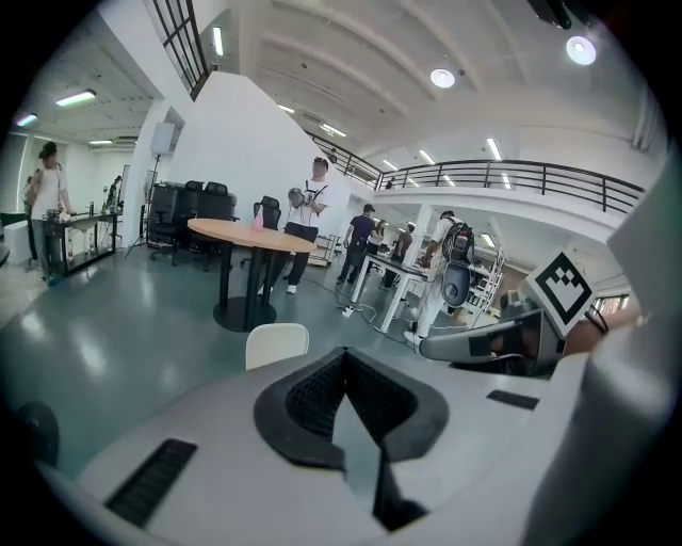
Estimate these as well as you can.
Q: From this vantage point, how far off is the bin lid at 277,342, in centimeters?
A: 40.9cm
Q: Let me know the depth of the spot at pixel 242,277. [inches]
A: 73.3in
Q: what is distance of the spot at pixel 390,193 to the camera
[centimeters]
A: 439.3cm
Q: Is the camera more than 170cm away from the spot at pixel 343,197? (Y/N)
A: Y
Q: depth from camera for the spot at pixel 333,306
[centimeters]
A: 195.2cm
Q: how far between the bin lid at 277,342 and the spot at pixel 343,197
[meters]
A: 3.601m
